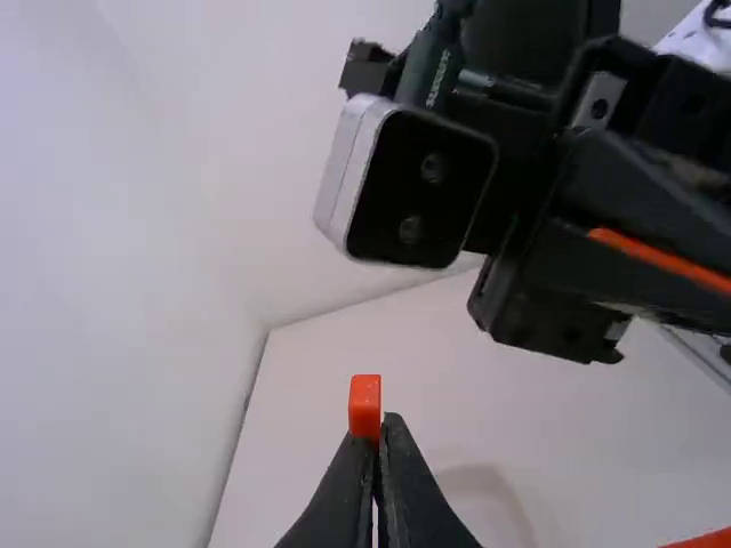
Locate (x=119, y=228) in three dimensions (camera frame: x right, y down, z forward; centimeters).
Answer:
(-36.8, -7.1, 63.6)

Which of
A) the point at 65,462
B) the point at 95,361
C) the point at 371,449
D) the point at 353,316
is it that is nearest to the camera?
the point at 371,449

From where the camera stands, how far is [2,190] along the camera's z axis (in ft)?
1.543

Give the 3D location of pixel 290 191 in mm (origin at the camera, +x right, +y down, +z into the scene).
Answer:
(-171, -176, 901)

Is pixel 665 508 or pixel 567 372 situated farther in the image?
pixel 567 372

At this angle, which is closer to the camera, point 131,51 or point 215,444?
point 215,444

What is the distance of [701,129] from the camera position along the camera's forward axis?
0.442 ft

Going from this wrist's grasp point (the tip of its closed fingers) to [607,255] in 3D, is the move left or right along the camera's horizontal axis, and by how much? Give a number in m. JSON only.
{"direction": "right", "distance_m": 0.059}

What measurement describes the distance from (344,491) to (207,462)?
67.8 centimetres

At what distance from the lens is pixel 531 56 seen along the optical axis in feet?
0.655

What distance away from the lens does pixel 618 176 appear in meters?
0.113

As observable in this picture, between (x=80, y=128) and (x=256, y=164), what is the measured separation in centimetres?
31.1

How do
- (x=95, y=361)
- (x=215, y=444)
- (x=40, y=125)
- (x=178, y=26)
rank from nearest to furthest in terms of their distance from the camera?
(x=95, y=361) → (x=40, y=125) → (x=215, y=444) → (x=178, y=26)

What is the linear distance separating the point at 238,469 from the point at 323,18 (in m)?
0.754

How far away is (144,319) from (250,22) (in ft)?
1.744

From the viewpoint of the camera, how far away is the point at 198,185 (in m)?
0.888

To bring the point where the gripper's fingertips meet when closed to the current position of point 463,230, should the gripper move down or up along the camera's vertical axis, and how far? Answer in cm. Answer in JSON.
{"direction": "up", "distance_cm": 4.9}

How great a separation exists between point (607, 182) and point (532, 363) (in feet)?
1.986

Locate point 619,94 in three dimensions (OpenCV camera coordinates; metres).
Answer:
(0.075, -0.057, 0.136)

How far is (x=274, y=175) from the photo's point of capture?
0.885 m

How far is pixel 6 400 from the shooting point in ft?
1.315

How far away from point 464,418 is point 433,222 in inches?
21.55

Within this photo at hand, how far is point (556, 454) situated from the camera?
52.7cm

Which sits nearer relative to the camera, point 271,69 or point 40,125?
point 40,125

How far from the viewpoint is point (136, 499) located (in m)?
0.501

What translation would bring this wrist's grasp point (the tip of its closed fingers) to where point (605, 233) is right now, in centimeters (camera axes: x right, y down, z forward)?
(5.9, -4.6, 2.0)

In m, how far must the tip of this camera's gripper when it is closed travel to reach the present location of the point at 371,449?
0.015
